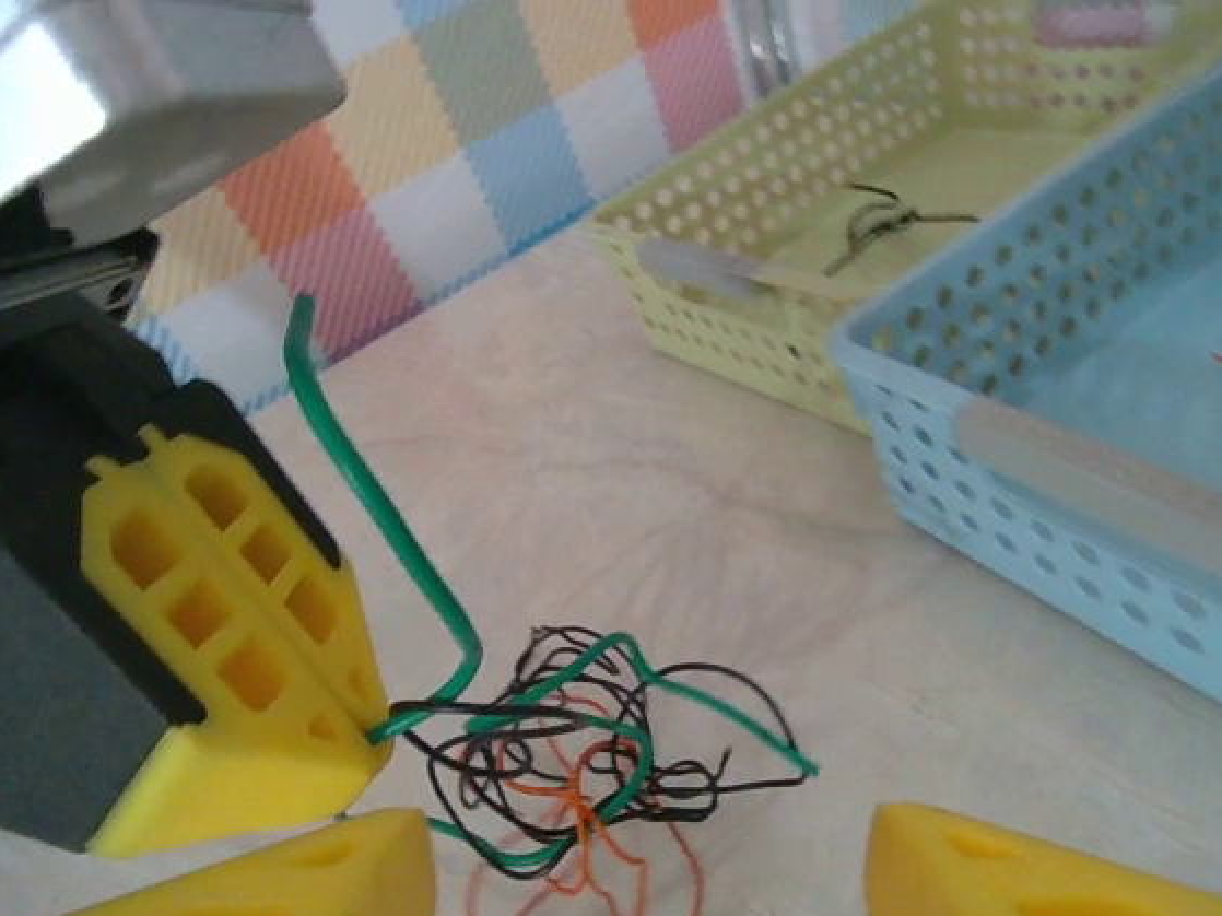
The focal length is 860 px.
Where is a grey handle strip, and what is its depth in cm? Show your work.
Location: (1177, 514)
Endpoints: (1095, 518), (1121, 453)
Span in pixels = sqrt((1121 - 1095)^2 + (518 - 453)^2) = 70 px
Actual span ≈ 1.6 cm
Depth = focal length * actual span / span in pixels = 860 * 1.6 / 70 = 19.7 cm
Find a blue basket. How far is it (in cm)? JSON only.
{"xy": [1065, 431], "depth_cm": 21.4}
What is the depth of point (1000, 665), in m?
0.269
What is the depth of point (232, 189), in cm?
60.7
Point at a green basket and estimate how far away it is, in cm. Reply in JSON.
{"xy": [954, 110], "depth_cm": 54.0}
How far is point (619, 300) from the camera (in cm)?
54.8
